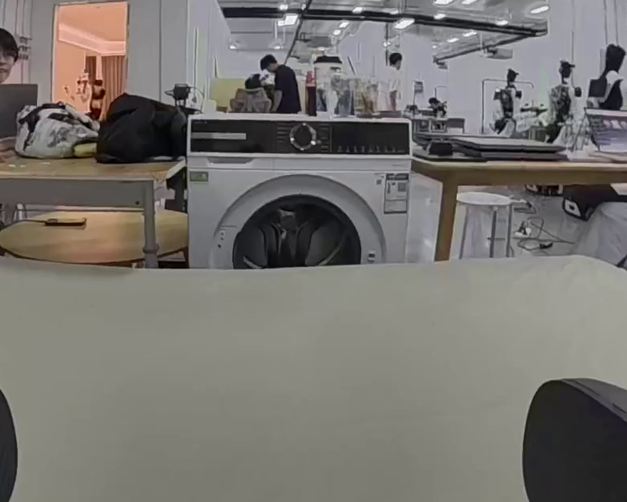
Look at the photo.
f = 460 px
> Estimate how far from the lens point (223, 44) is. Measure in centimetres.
744
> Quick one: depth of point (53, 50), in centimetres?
502
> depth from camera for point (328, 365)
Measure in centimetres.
54
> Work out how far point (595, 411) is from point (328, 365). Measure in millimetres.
472
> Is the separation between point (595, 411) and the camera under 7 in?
yes
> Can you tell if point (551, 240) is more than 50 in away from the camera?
yes
